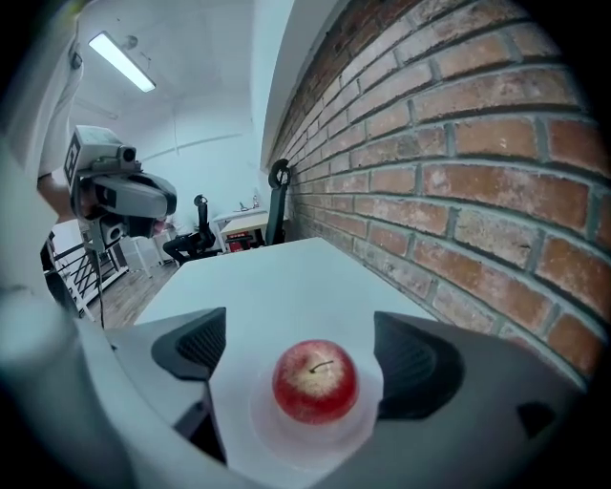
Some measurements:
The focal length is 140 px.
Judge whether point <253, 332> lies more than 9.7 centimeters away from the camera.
Yes.
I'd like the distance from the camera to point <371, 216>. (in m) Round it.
Approx. 0.32 meters.
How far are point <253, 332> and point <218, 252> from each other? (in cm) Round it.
Approx. 235 centimeters.
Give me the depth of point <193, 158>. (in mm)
Approx. 1853 millimeters.
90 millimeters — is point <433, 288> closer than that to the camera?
No.
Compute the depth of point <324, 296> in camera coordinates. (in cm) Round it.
Approx. 29 centimeters.
